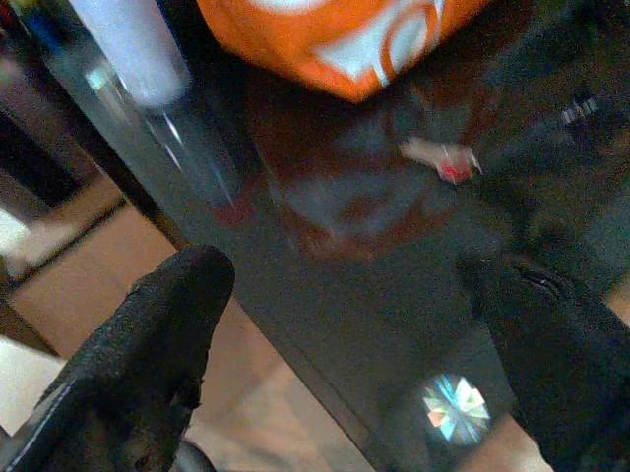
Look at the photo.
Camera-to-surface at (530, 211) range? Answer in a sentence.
The surface at (530, 211) sits 9.9 inches from the camera.

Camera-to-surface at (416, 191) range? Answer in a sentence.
The surface at (416, 191) sits 10.7 inches from the camera.

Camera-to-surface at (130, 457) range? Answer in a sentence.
The surface at (130, 457) sits 2.4 inches from the camera.

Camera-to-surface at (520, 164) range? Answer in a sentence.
The surface at (520, 164) sits 10.6 inches from the camera.

